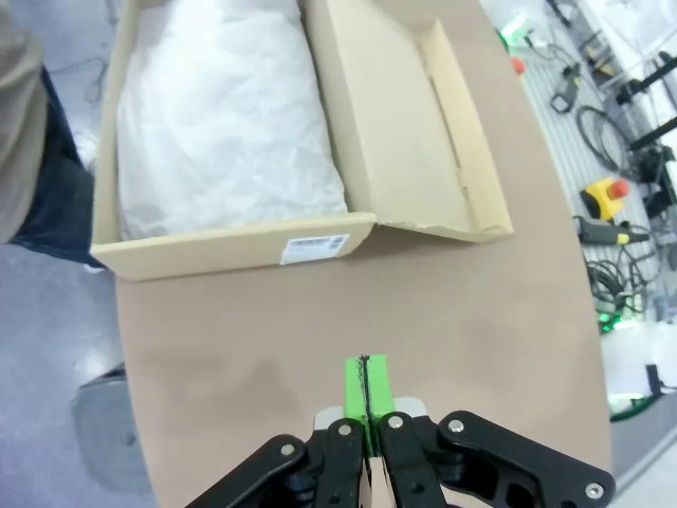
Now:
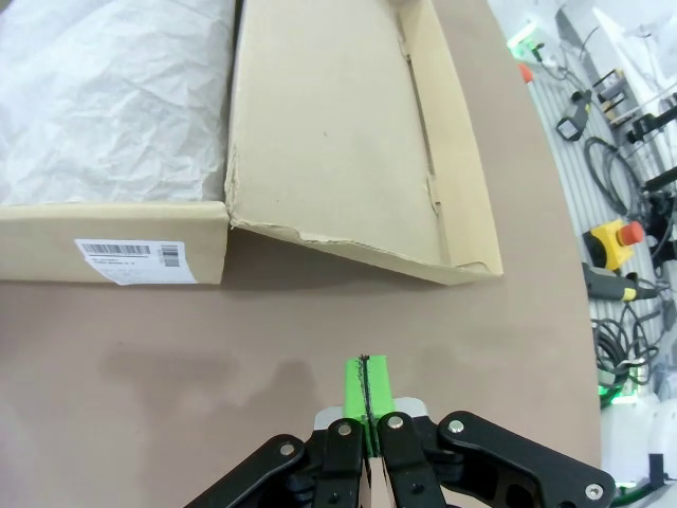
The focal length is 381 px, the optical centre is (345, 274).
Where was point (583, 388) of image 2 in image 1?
[582, 310]
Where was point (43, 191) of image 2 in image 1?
[265, 214]
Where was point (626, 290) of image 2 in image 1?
[619, 236]
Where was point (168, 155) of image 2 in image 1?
[322, 185]
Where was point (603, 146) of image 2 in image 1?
[594, 112]
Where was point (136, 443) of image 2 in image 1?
[300, 366]
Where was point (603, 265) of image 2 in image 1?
[598, 216]
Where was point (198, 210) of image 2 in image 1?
[364, 218]
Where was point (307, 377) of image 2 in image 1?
[400, 309]
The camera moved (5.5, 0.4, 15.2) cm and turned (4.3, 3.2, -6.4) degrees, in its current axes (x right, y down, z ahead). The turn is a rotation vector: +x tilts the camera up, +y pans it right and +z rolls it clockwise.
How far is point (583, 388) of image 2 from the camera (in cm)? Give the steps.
Same point in image 1: (582, 310)
Lens distortion: too large to triangulate
Depth by eye ≈ 33.4 cm
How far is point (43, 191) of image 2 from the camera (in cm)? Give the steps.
Same point in image 1: (265, 214)
Lens distortion: too large to triangulate
Depth by eye ≈ 12.0 cm
